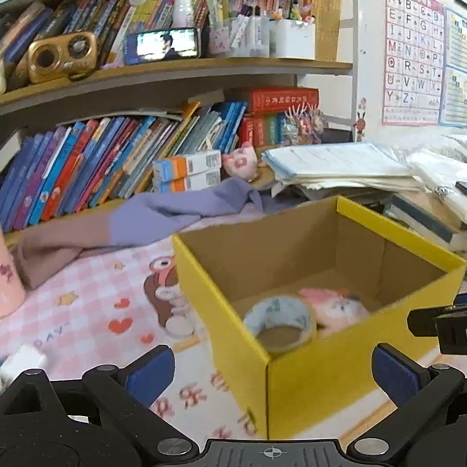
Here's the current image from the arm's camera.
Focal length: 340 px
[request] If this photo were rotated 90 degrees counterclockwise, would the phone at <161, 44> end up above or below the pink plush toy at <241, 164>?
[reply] below
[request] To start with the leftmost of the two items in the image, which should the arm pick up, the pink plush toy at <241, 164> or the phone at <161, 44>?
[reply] the phone
